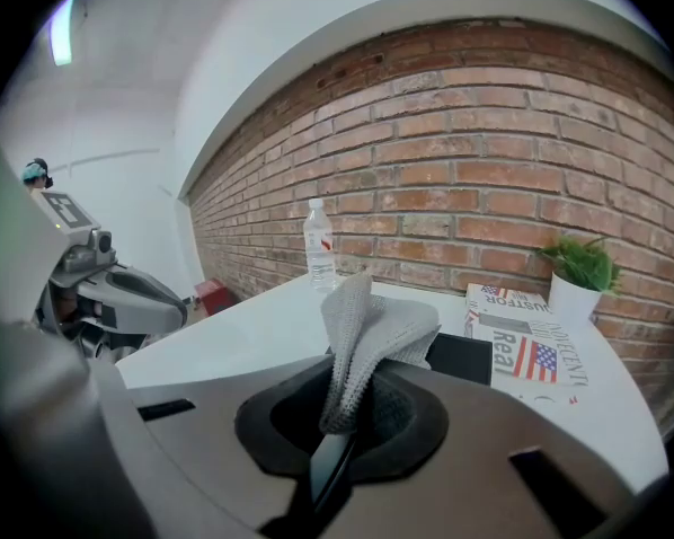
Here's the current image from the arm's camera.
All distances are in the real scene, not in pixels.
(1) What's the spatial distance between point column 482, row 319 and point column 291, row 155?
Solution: 70.0cm.
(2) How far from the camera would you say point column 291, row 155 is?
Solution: 53.1cm.
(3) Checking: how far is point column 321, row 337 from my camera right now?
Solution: 27.3cm.
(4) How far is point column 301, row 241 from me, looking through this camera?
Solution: 61.6cm.
